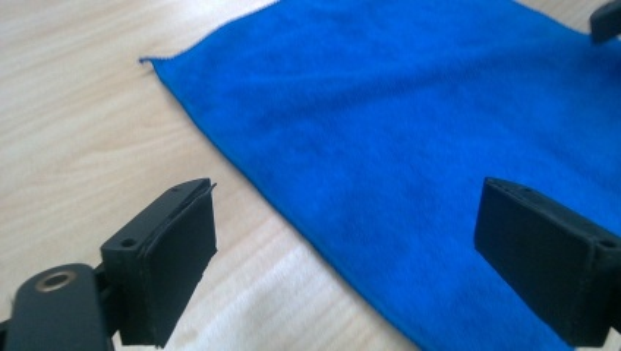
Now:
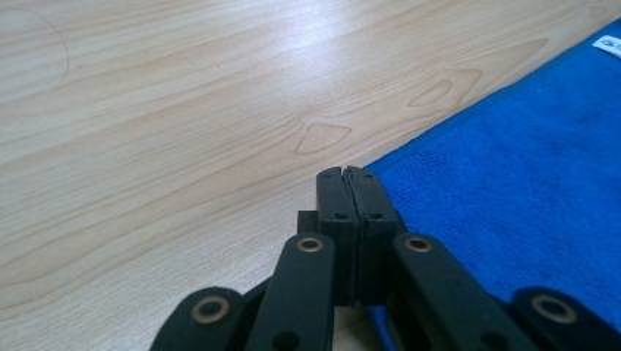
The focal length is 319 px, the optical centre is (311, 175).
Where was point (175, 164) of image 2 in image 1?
[63, 84]
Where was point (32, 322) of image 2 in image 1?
out of view
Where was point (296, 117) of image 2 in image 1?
[146, 49]
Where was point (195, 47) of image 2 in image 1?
[78, 18]
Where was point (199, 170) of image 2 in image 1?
[79, 84]
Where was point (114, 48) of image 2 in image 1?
[19, 26]
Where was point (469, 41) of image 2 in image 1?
out of view
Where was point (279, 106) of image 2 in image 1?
[135, 44]
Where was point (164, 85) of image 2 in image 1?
[56, 43]
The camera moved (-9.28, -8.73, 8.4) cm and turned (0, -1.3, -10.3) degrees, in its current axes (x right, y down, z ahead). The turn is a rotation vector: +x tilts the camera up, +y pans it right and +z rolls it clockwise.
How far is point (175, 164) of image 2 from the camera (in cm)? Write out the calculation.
In image 1: (63, 84)
Lens distortion: small
Without the rotation = (63, 84) rotated by (0, 1.3, 10.3) degrees = (94, 44)
Shift in y = 44 − 164 = -120 px
Pixels from centre = 44 − 175 = -131 px
Depth = (focal length × move down − pixels from centre × move ahead) ÷ shift = (319 × (-8.73) − (-131) × 8.4) ÷ (-120) = (-2784.87 − (-1100.4)) ÷ (-120) = -1684.47 ÷ (-120) = 14.0 cm
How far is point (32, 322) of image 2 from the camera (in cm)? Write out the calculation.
In image 1: out of view, so can't triangulate
Depth ≈ 10.2 cm
